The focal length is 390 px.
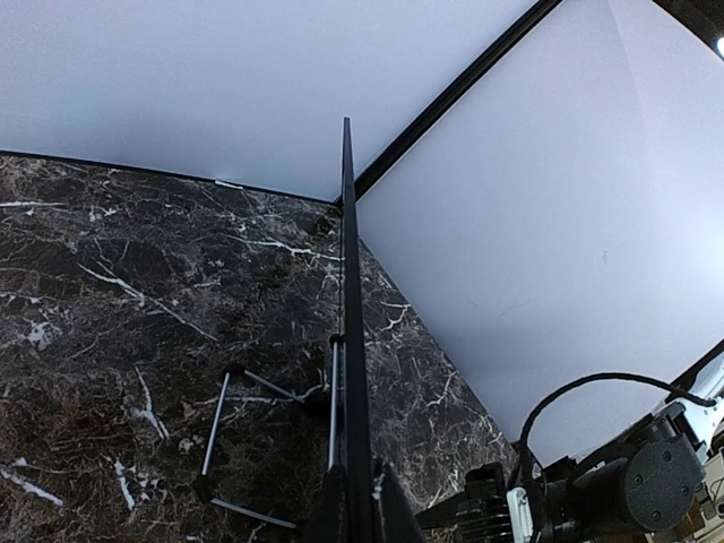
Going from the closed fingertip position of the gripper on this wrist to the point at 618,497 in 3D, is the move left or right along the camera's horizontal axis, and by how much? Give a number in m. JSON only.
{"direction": "right", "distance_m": 0.156}

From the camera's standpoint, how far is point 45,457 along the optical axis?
196mm

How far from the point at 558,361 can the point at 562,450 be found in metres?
0.22

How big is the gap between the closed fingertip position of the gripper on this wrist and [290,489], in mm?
293

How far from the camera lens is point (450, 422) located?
2.035 ft

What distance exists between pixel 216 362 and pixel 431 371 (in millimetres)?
438

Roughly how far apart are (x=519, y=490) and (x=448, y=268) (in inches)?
28.18

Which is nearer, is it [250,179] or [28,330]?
[28,330]

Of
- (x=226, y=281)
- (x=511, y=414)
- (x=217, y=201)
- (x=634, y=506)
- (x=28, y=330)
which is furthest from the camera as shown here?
(x=511, y=414)

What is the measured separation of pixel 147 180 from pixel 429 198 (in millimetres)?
621

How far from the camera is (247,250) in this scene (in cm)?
54.8

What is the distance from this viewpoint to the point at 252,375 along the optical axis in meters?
0.40

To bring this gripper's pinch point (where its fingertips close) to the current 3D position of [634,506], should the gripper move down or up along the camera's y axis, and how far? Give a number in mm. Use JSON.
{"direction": "down", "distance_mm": 82}

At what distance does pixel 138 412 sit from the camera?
0.28 meters

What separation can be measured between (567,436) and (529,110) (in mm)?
735

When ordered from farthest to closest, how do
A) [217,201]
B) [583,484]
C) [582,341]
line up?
[582,341], [217,201], [583,484]

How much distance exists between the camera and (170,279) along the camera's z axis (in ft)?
1.34

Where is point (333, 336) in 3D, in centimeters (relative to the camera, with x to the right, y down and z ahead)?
(-2.7, 9.2, 55.6)

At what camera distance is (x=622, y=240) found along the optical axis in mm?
663

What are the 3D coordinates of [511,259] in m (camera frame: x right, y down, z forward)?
(0.346, -0.029, 0.794)

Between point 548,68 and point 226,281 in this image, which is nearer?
point 226,281

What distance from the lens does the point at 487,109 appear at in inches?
31.61

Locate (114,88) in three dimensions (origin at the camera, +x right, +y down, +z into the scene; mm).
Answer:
(-305, -236, 395)

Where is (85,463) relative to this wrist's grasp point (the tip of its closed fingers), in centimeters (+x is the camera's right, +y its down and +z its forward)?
(-20.1, 8.7, 12.5)

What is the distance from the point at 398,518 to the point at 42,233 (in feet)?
1.36

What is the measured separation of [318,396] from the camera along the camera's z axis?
0.45 meters
